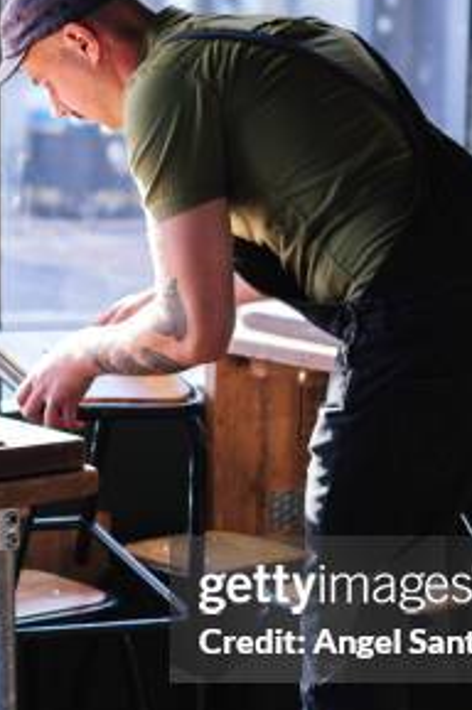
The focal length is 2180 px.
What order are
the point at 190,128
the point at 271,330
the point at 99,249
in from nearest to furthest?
the point at 190,128
the point at 271,330
the point at 99,249

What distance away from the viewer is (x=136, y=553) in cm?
399

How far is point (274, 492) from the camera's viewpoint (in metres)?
4.21

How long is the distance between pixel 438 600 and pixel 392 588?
42 cm

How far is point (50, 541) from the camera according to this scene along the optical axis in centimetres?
421

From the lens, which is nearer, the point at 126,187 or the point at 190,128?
the point at 190,128

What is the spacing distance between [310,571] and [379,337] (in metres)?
0.36

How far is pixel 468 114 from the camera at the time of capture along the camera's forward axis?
4.87 m

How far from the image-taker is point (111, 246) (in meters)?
4.64

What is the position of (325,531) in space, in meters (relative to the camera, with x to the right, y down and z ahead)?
(0.12, 0.25, 3.03)

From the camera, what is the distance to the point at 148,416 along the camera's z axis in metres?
3.61

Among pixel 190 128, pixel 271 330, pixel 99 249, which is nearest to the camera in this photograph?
pixel 190 128

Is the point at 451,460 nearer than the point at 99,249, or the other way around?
the point at 451,460

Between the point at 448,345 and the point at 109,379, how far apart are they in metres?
1.00

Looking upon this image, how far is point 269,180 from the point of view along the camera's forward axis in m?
2.95

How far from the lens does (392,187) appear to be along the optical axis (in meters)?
2.95

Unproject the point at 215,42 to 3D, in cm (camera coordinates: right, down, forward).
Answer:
(-3, -42, 293)

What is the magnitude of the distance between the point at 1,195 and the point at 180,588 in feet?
2.72

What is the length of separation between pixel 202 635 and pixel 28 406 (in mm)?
1065

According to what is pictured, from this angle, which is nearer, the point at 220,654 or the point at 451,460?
the point at 451,460

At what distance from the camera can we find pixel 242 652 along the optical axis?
13.5ft

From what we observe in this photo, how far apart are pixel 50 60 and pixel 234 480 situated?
135cm

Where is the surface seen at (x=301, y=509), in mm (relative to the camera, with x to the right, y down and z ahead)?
(127, 301, 4244)
